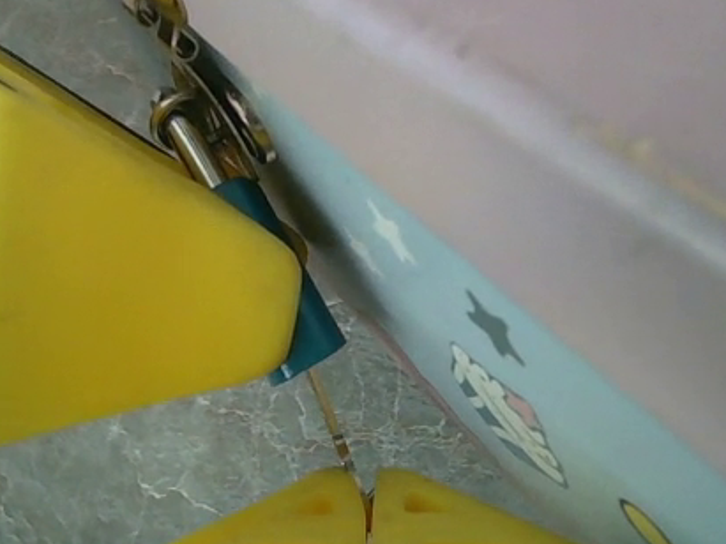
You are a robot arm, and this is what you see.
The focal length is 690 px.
Q: Given point (106, 83) and point (195, 50), return the one farther from the camera.
A: point (106, 83)
Q: Given point (64, 71) and point (288, 204), return the one farther from the camera.
A: point (64, 71)
Q: Given point (145, 520) and point (301, 219), return the one farther from the camera.
A: point (145, 520)
Q: Estimate the distance between the camera and point (15, 382).
A: 0.063 m
